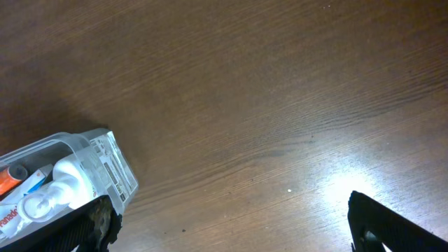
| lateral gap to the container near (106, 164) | 0.149 m to the left |
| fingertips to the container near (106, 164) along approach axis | 0.169 m |
